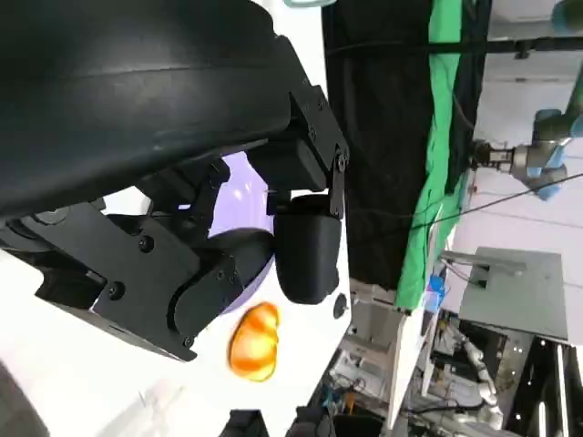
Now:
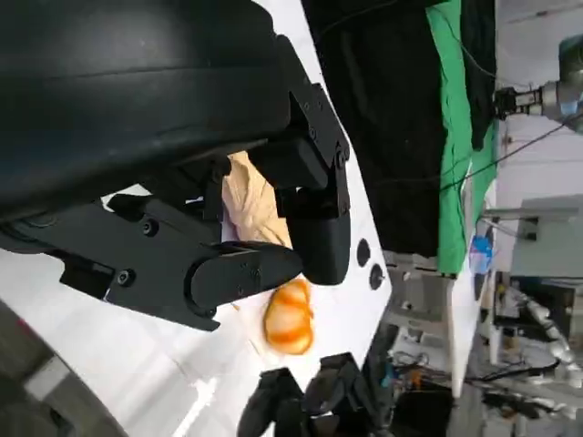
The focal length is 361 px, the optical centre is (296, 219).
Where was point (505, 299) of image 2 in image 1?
[443, 335]
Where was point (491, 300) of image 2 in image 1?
[432, 335]
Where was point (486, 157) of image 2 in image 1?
[454, 202]
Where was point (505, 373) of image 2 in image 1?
[434, 407]
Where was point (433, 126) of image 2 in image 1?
[415, 167]
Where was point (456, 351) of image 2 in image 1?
[397, 383]
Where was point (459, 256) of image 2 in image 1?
[417, 293]
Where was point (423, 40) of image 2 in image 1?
[421, 84]
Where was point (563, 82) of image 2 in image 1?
[534, 148]
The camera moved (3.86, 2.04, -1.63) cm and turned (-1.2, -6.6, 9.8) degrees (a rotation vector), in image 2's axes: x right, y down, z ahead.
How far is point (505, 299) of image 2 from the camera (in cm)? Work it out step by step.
Same point in image 1: (443, 335)
Lens distortion: small
With the camera's turn undone = (443, 335) rotated by (1.2, 6.6, -9.8) degrees = (511, 302)
Shift in x = 511 − 505 = 6 px, too small to triangulate
Estimated depth ≈ 260.5 cm
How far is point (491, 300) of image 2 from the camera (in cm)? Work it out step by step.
Same point in image 1: (432, 335)
Lens distortion: small
With the camera's turn undone = (432, 335) rotated by (1.2, 6.6, -9.8) degrees = (499, 303)
Shift in x = 499 − 491 = 8 px, too small to triangulate
Estimated depth ≈ 239.6 cm
